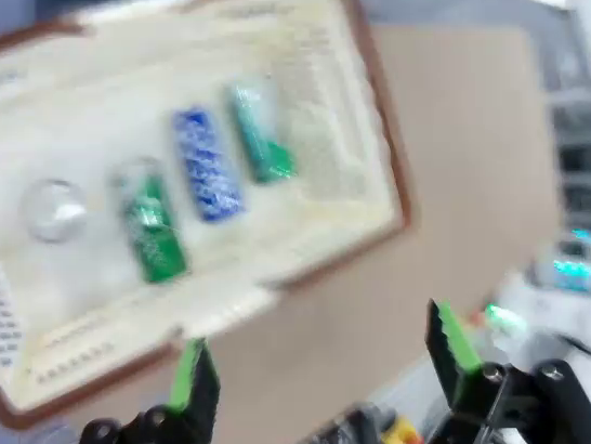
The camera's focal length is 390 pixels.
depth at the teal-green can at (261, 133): 47.8 cm
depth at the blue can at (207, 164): 45.1 cm
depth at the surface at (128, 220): 41.3 cm
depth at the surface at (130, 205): 40.7 cm
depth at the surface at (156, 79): 42.4 cm
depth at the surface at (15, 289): 34.5 cm
